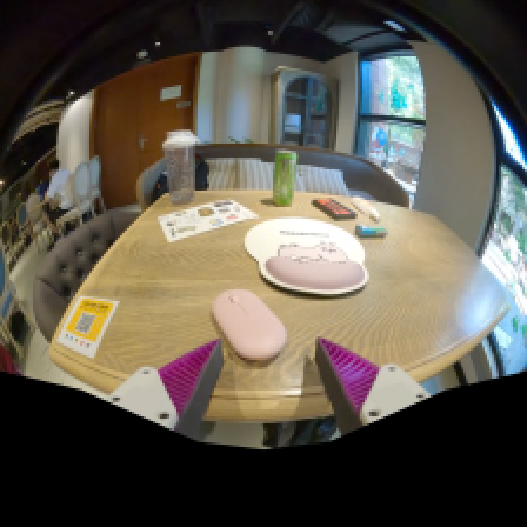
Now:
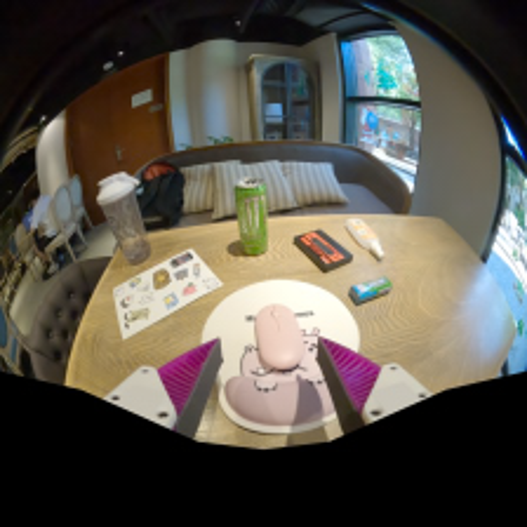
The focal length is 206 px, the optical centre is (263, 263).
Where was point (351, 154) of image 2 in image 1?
[360, 164]
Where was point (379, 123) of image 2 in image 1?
[389, 140]
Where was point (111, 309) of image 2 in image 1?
[156, 227]
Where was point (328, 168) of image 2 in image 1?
[338, 174]
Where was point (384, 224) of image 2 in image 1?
[383, 207]
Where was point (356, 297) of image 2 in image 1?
[360, 231]
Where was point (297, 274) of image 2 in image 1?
[315, 217]
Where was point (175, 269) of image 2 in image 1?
[217, 208]
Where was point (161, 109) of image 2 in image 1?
[188, 106]
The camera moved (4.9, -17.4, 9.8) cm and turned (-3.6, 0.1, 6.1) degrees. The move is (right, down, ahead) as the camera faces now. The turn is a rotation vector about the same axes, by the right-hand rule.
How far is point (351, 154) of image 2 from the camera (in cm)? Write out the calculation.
Same point in image 1: (360, 164)
Lens distortion: too large to triangulate
Depth by eye ≈ 126.5 cm
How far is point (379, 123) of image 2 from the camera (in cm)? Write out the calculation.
Same point in image 1: (389, 140)
Lens distortion: too large to triangulate
Depth by eye ≈ 134.9 cm
